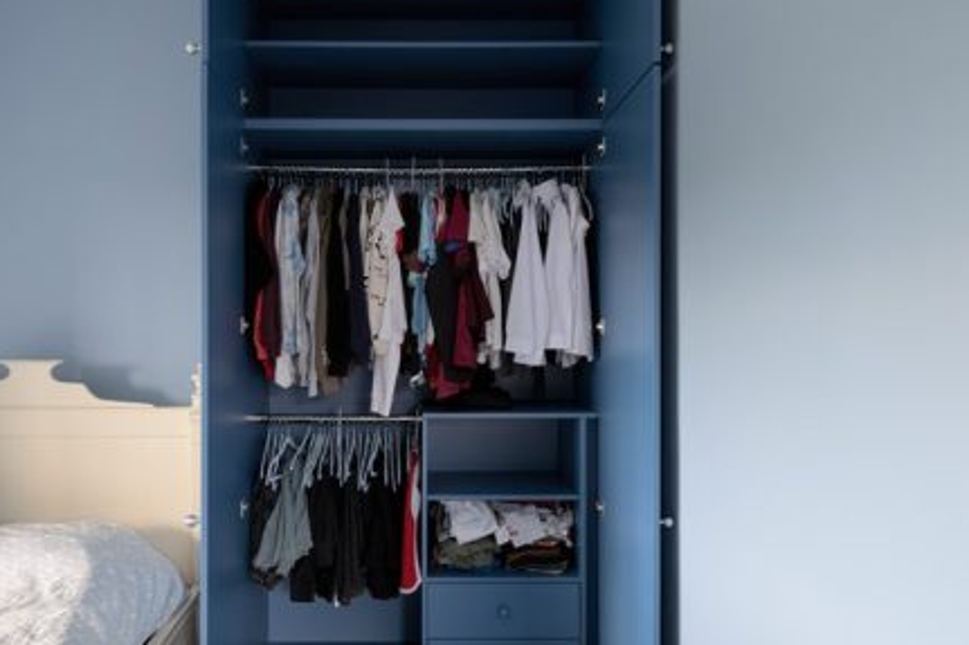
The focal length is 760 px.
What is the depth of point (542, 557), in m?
2.574
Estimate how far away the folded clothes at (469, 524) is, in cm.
256.4
